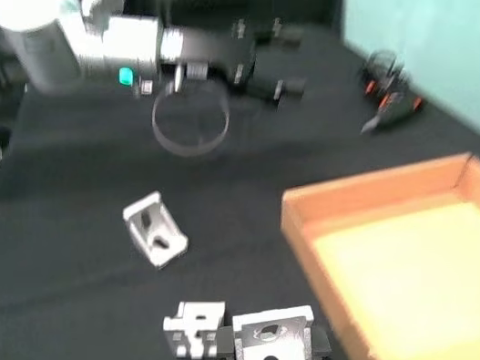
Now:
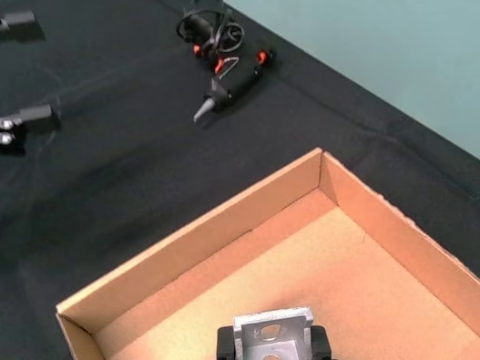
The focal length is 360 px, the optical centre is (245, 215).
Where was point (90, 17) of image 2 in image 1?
[282, 55]
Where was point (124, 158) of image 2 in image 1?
[306, 141]
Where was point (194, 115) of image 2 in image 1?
[359, 128]
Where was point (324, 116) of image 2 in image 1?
[461, 149]
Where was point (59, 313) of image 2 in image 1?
[284, 200]
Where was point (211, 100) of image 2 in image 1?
[378, 118]
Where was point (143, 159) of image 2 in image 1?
[320, 145]
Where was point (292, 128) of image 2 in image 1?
[435, 151]
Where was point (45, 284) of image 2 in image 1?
[251, 197]
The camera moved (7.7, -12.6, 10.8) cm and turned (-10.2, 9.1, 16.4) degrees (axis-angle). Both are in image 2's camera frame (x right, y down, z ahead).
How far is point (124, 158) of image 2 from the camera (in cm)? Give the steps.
Match in image 1: (306, 141)
Lens distortion: small
With the camera's turn undone = (306, 141) rotated by (10.2, -9.1, -16.4) degrees = (217, 66)
Disparity in x = 217 - 124 = 93 px
Pixels from centre = 217 - 245 = -28 px
Depth = (focal length * move right - pixels from centre * move ahead) / disparity = (360 * 7.7 - (-28) * 10.8) / 93 = (2772 - (-302.4)) / 93 = 3074.4 / 93 = 33.1 cm
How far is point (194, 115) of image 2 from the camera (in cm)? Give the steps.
Match in image 1: (359, 128)
Lens distortion: small
With the camera's turn undone = (359, 128) rotated by (10.2, -9.1, -16.4) degrees = (266, 39)
Disparity in y = 39 - 115 = -76 px
Pixels from centre = 39 - 215 = -176 px
Depth = (focal length * move down - pixels from centre * move ahead) / disparity = (360 * (-12.6) - (-176) * 10.8) / (-76) = (-4536 - (-1900.8)) / (-76) = -2635.2 / (-76) = 34.7 cm
